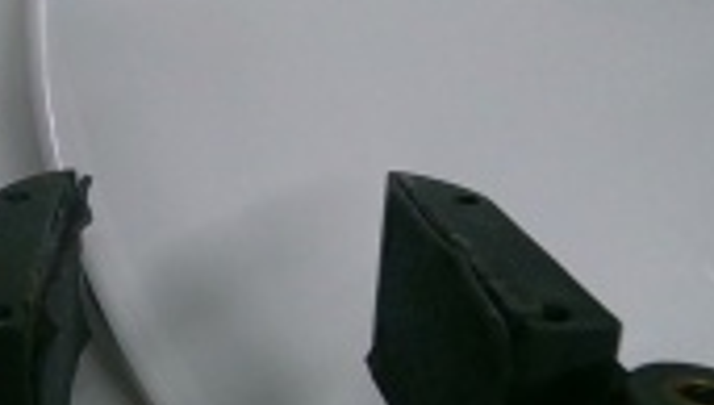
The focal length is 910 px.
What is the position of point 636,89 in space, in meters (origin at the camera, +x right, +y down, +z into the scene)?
(0.051, -0.021, 0.185)

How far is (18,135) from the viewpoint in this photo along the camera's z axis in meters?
0.111

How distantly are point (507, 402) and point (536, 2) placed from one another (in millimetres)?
122

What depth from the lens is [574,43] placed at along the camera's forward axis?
0.603 feet

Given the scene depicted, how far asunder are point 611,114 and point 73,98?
10.6 centimetres

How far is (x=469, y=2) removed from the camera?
175 millimetres

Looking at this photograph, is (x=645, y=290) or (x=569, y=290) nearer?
(x=569, y=290)

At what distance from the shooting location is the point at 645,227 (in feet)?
0.559

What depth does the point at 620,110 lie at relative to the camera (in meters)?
0.182

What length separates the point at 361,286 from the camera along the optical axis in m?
0.120

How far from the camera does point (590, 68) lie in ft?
0.601

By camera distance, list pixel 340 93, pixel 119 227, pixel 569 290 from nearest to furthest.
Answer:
1. pixel 569 290
2. pixel 119 227
3. pixel 340 93

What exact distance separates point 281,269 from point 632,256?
0.072 m

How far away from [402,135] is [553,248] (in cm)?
3.1

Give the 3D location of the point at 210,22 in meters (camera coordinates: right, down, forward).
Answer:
(-0.022, -0.027, 0.136)

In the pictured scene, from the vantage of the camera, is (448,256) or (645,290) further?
(645,290)

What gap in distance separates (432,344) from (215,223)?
0.039 metres

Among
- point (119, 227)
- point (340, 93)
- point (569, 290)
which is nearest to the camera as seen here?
point (569, 290)

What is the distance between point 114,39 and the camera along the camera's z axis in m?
0.123

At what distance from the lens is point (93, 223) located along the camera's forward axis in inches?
4.19

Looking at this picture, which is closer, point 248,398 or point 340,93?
point 248,398

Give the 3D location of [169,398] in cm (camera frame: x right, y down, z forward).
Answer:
(-2.1, 2.2, 9.8)

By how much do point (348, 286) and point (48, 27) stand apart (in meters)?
0.053
